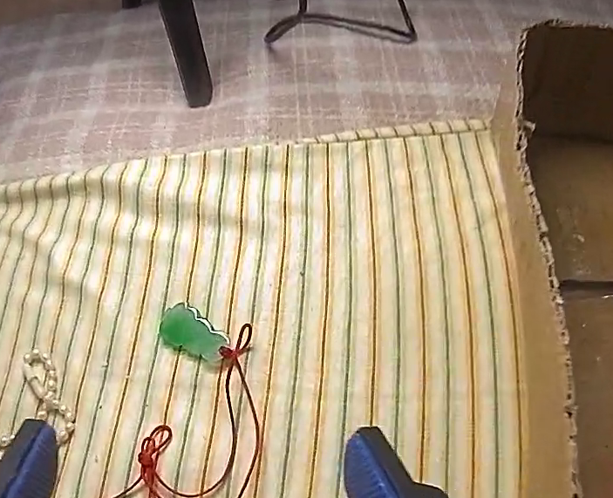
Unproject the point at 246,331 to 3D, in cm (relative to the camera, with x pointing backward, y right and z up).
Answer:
(-20.0, -2.2, -3.1)

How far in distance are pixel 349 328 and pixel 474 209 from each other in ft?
0.26

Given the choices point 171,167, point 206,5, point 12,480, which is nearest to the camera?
point 12,480

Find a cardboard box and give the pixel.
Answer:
(547, 202)

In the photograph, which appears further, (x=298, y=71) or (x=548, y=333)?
(x=298, y=71)

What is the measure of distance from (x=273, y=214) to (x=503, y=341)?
4.22 inches

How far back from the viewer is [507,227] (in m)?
0.22

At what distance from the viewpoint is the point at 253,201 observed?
0.23 m

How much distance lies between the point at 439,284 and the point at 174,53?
180 millimetres

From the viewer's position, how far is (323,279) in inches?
8.25

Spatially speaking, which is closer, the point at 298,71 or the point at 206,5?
the point at 298,71

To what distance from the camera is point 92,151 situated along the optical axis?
25.7 cm

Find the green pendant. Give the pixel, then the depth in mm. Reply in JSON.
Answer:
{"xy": [190, 331], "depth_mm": 200}

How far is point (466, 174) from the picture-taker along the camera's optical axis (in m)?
0.23

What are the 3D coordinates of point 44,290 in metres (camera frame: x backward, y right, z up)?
(-0.212, -0.112, -0.017)

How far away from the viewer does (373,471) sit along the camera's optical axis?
100mm

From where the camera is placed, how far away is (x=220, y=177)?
23.7cm

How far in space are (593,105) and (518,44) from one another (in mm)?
63

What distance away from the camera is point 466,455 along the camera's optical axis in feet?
0.56
